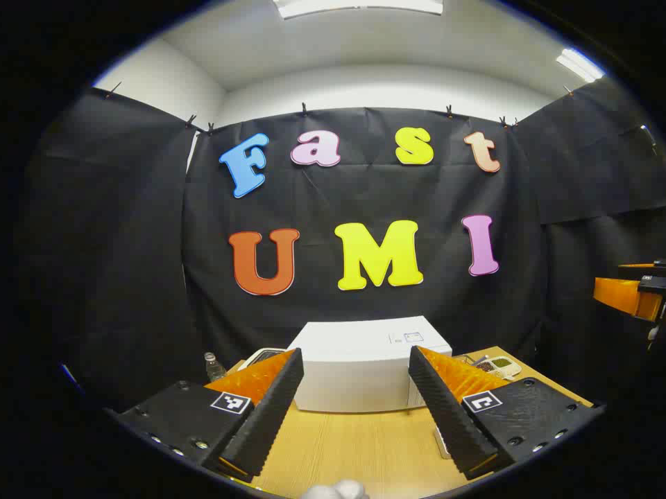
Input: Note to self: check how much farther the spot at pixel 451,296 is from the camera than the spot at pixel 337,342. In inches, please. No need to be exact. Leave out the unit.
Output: 11
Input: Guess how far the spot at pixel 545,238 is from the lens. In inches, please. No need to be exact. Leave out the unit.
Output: 27
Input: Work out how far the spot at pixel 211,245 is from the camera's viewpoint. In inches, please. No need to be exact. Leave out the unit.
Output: 33
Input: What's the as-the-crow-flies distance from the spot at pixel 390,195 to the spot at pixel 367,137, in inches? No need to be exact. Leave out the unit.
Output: 13
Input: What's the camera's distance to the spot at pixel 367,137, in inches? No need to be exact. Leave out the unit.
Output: 34
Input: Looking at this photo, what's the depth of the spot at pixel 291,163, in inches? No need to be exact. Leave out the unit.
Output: 34
